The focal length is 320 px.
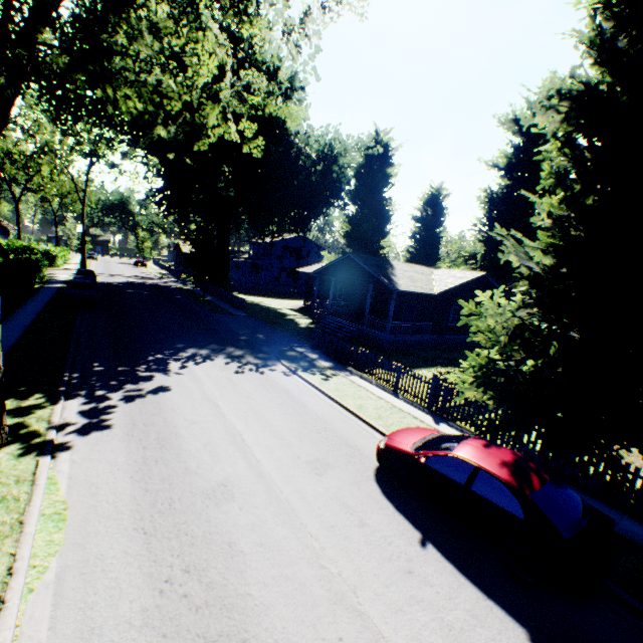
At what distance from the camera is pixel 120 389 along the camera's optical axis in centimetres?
1143

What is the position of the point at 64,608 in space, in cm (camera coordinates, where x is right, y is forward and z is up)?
(-363, 455, -406)

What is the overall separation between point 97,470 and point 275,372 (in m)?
8.71

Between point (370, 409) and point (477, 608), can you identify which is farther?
point (370, 409)

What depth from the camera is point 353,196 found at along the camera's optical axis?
36625 millimetres

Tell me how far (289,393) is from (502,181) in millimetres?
35611

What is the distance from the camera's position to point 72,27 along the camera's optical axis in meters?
4.69

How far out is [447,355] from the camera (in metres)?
24.7

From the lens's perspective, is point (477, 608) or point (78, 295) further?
point (78, 295)

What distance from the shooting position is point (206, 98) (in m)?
28.5

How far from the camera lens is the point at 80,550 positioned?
17.8 ft

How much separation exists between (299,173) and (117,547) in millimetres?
34783

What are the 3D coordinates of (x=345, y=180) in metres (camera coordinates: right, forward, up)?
(2.54, 34.53, 15.16)

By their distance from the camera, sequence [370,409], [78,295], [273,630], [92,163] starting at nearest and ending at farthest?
[273,630], [370,409], [78,295], [92,163]

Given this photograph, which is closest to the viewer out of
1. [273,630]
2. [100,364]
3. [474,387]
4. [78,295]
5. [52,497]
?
[273,630]

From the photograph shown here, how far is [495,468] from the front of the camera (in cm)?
670

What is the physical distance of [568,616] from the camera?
5.46 m

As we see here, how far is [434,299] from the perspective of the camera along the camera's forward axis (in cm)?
2589

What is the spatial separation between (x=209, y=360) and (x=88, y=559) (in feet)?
35.6

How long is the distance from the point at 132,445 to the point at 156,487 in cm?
192

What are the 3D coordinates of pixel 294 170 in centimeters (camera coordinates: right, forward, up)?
(-287, 3469, 1631)

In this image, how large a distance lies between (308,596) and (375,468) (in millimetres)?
4067

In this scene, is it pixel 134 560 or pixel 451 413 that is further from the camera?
pixel 451 413
